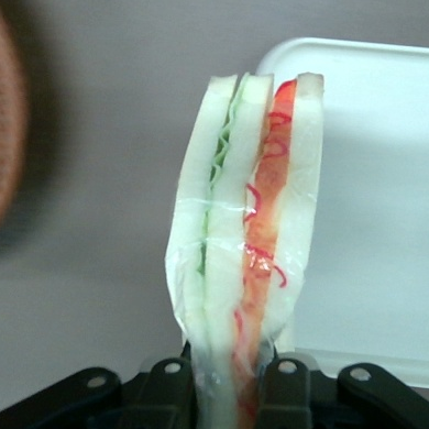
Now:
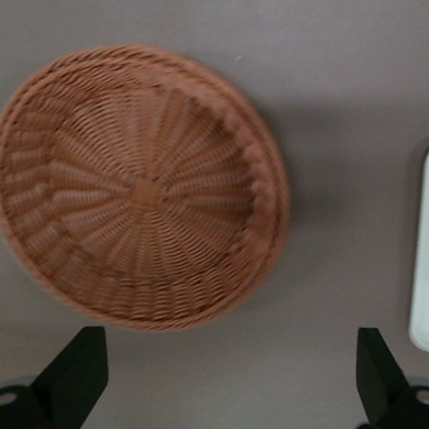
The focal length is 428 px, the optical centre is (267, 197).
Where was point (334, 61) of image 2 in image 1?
out of view
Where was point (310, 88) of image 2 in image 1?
out of view
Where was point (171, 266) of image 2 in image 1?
out of view
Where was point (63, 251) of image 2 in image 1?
out of view
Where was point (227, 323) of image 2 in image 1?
out of view
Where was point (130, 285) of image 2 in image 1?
out of view
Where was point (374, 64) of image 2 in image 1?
out of view
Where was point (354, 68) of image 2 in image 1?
out of view
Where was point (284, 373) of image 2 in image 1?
hidden
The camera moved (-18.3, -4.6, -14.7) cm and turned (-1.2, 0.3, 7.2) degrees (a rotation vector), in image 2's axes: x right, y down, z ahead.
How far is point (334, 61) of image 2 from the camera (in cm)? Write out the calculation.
Match in image 1: out of view, so can't triangulate
Depth ≈ 41.4 cm
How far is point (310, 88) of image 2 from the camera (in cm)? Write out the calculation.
Match in image 1: out of view, so can't triangulate
Depth ≈ 42.4 cm
